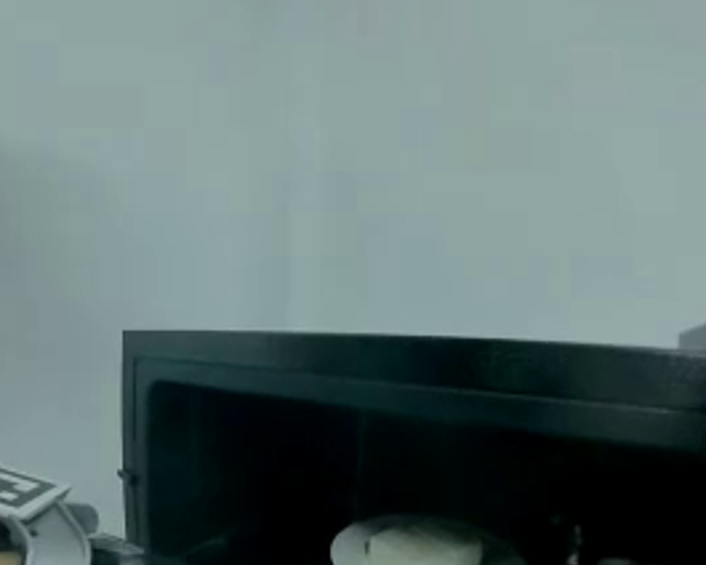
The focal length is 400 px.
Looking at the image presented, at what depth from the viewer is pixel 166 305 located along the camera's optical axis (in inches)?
25.14

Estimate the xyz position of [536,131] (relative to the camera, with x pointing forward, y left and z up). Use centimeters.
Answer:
(62.0, -28.7, 24.3)

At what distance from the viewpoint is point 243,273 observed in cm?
78.5

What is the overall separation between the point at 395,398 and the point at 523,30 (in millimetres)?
741

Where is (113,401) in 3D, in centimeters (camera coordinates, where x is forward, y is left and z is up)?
(53.9, 37.2, -17.2)

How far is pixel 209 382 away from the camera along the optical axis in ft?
0.71

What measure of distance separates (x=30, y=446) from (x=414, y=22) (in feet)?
3.18

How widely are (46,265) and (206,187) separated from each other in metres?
0.33

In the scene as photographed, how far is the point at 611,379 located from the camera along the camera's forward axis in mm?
126

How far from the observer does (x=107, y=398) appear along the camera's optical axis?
533 millimetres

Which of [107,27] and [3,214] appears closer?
[3,214]

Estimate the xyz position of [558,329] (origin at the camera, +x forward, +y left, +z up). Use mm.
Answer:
(566, -302, -59)

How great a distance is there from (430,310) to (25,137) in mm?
669

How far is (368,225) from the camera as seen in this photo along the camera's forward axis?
72.8cm

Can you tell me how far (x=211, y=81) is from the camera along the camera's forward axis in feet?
2.50

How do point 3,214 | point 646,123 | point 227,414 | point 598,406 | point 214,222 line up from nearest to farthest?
1. point 598,406
2. point 227,414
3. point 3,214
4. point 646,123
5. point 214,222

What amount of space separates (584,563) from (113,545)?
24.3cm

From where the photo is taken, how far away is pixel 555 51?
0.62 meters

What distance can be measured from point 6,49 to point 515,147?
0.78 metres

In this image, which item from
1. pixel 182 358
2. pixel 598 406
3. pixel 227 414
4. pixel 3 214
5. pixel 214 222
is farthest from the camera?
pixel 214 222

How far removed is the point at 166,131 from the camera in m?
0.67

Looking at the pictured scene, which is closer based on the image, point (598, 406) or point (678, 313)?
point (598, 406)

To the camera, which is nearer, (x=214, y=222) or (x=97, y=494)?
(x=97, y=494)
